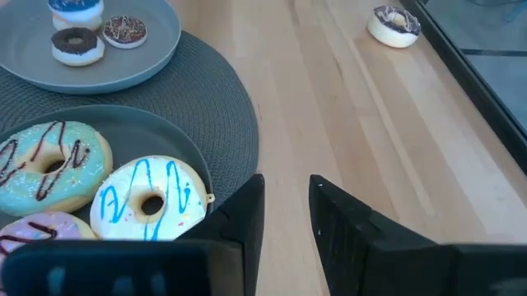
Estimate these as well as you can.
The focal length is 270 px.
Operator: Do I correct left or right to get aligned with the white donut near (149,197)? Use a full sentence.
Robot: The white donut near (149,197) lies to the gripper's left.
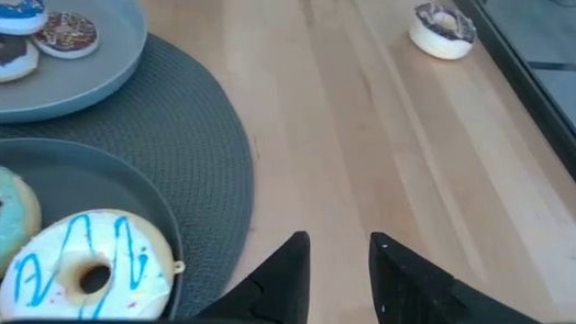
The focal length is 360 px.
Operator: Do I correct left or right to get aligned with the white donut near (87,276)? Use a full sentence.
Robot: The white donut near (87,276) lies to the gripper's left.
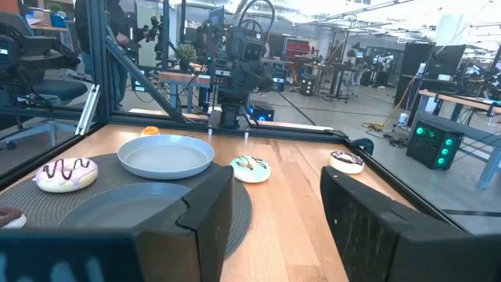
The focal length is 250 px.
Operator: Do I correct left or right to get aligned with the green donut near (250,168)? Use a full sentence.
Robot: The green donut near (250,168) lies to the gripper's left.
